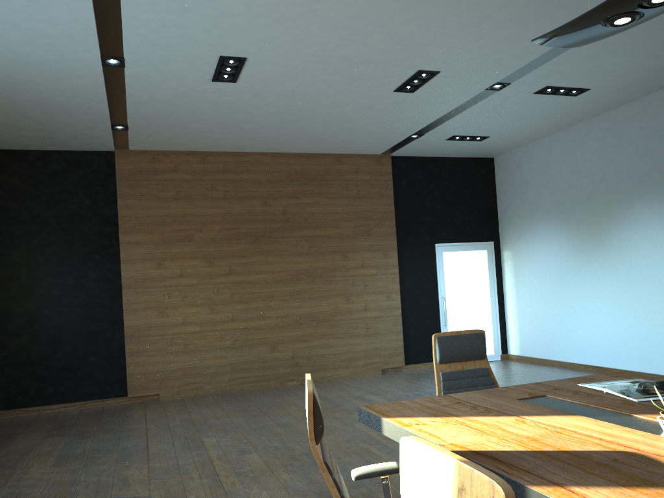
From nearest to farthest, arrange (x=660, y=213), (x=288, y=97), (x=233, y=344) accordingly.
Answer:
(x=288, y=97), (x=660, y=213), (x=233, y=344)

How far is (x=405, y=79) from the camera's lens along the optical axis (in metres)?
6.30

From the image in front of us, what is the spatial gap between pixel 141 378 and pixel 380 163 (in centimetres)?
513

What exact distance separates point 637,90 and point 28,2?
6.75 meters

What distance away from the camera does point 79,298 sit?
8.24 metres

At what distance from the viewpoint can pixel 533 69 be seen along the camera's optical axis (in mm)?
6267

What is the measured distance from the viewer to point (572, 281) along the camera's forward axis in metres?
8.86

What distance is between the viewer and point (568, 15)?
197 inches

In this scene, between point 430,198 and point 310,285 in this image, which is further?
point 430,198

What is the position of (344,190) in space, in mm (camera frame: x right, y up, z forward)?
(210, 1412, 9519)

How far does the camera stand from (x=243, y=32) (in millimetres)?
4941

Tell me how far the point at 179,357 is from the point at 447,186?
544 cm

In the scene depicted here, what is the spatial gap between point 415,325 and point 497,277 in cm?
188

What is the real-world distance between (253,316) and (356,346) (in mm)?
1794

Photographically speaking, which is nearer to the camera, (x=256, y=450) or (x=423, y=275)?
(x=256, y=450)

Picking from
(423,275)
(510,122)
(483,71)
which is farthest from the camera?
(423,275)

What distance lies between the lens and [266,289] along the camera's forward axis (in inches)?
355

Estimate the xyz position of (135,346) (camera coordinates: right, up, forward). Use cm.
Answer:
(-286, -103, 836)

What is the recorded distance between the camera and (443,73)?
6.20 meters

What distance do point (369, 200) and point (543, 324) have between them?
3.56 m

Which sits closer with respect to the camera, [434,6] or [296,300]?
[434,6]

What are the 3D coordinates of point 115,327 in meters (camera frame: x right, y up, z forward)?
(-3.17, -0.76, 8.38)

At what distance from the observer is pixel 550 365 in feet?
30.8
